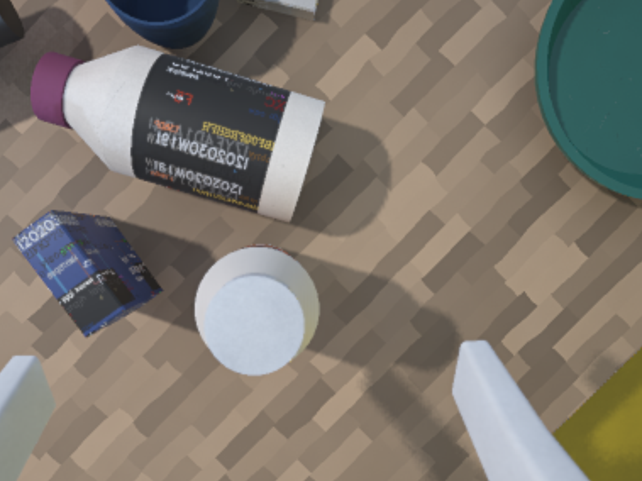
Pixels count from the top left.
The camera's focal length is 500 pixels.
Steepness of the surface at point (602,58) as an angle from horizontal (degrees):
0
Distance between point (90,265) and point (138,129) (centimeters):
6
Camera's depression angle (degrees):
84
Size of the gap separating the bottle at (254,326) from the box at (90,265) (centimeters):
3
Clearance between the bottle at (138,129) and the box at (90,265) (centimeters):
2
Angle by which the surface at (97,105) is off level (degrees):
34
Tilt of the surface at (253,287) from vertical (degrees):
89
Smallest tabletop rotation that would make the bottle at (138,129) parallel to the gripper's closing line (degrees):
18
